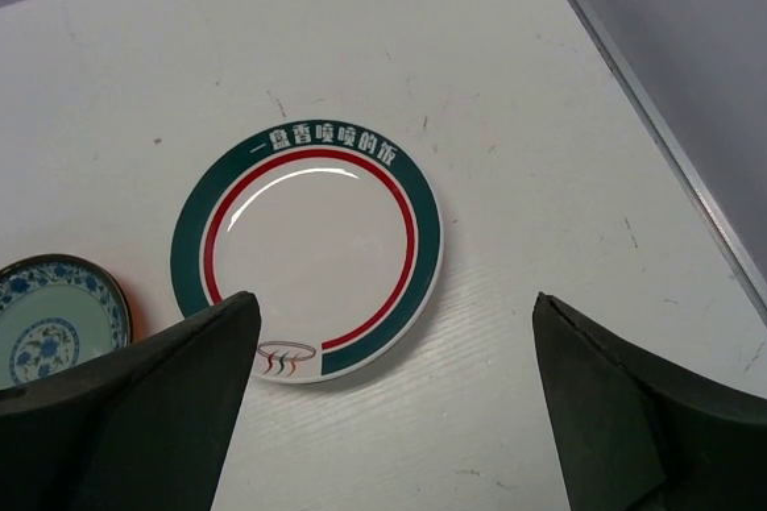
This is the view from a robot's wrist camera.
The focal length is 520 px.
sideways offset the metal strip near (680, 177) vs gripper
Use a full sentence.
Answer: The left/right displacement of the metal strip near (680, 177) relative to the tool tip is 211 mm to the right.
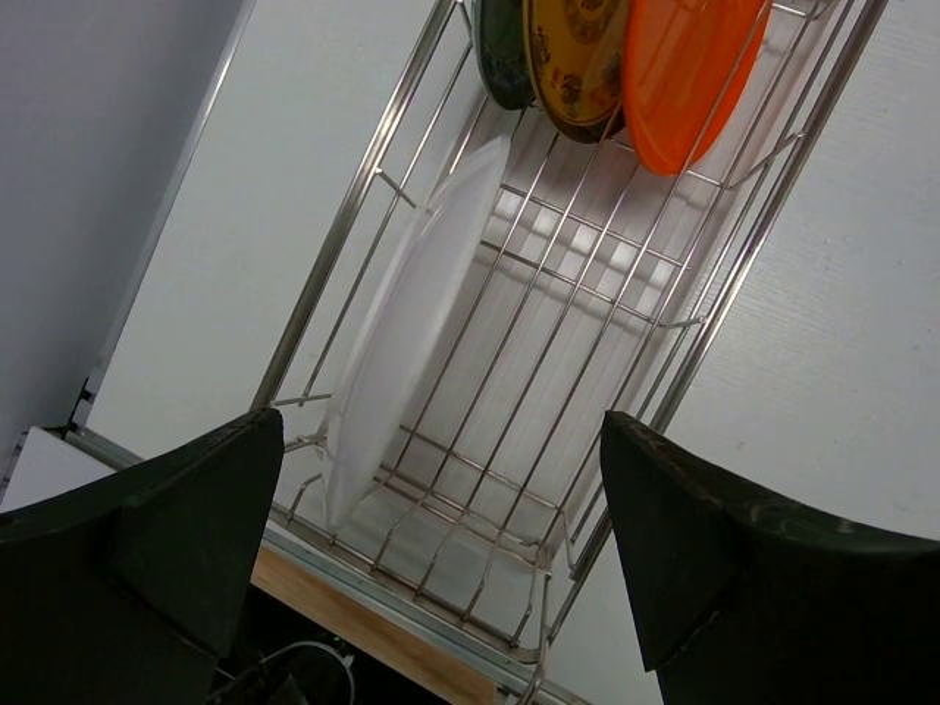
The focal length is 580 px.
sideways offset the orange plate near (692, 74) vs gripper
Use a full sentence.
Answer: The left/right displacement of the orange plate near (692, 74) relative to the tool tip is 142 mm to the right.
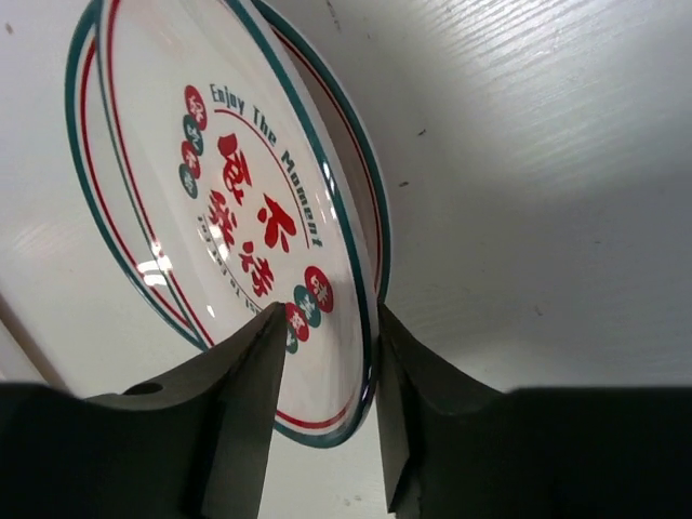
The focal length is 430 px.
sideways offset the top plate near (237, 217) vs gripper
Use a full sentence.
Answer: The left/right displacement of the top plate near (237, 217) relative to the tool tip is 42 mm to the left.
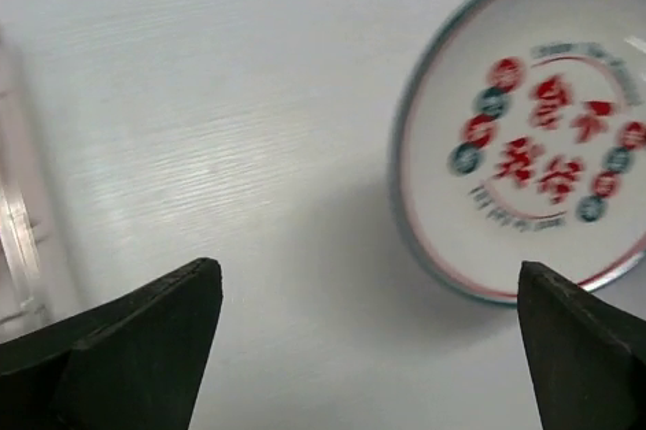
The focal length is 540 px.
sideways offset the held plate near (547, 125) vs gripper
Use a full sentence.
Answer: The left/right displacement of the held plate near (547, 125) relative to the tool tip is 97 mm to the right.
